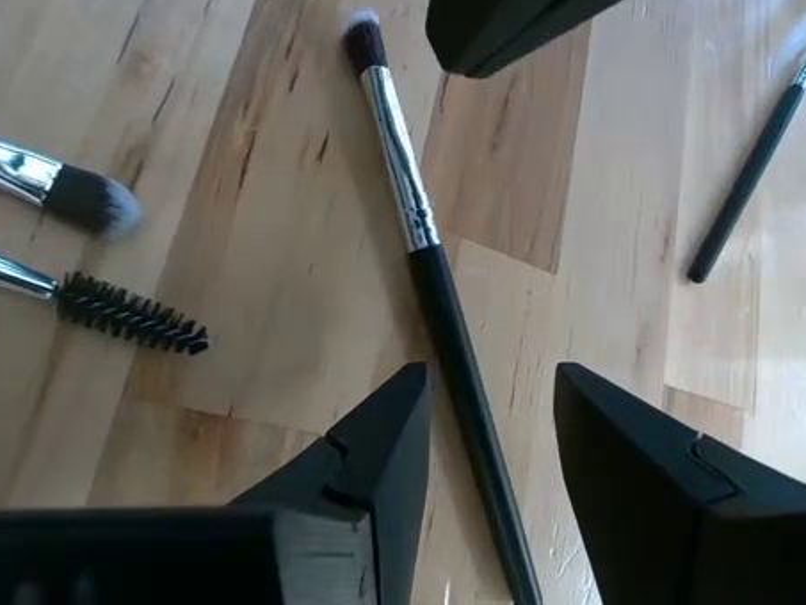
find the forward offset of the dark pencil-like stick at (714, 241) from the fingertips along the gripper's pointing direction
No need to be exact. 8 cm
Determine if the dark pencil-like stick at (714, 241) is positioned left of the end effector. Nope
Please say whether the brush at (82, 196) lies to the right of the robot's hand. Nope
